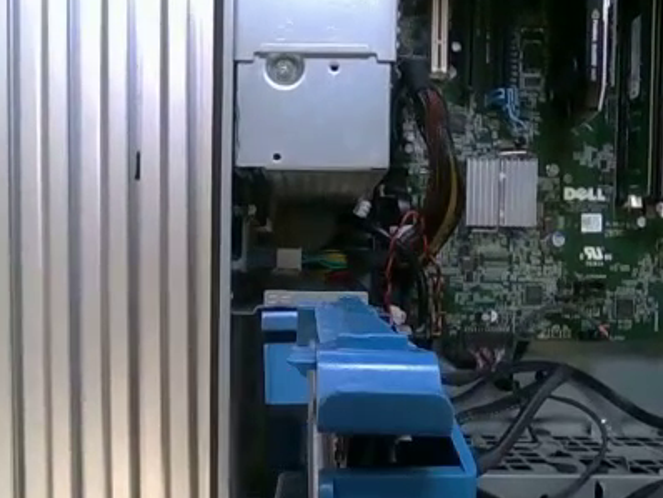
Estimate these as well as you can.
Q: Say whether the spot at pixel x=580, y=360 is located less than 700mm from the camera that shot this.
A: yes
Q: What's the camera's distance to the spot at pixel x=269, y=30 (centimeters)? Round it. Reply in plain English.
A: The depth of the spot at pixel x=269, y=30 is 27cm.
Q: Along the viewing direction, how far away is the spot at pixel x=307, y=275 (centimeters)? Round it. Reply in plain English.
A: The spot at pixel x=307, y=275 appears at a camera distance of 35cm.
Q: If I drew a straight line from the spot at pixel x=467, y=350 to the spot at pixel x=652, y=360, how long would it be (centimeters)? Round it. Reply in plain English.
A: distance from the spot at pixel x=467, y=350 to the spot at pixel x=652, y=360 is roughly 13cm
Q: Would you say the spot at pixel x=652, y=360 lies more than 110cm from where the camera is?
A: no
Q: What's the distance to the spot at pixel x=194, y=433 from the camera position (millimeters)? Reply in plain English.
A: The depth of the spot at pixel x=194, y=433 is 421mm.
